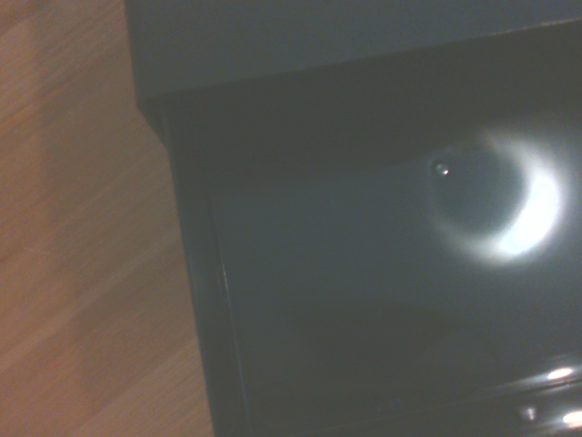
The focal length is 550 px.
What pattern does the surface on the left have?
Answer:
It has a light brown wood grain with diagonal streaks.
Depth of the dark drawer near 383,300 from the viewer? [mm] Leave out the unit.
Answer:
273
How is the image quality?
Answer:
Dim, grainy and slightly blurry
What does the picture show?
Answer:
A dark, glossy box-like object, possibly a drawer or tray, sits on a wooden surface, with a bright curved light reflected in it.
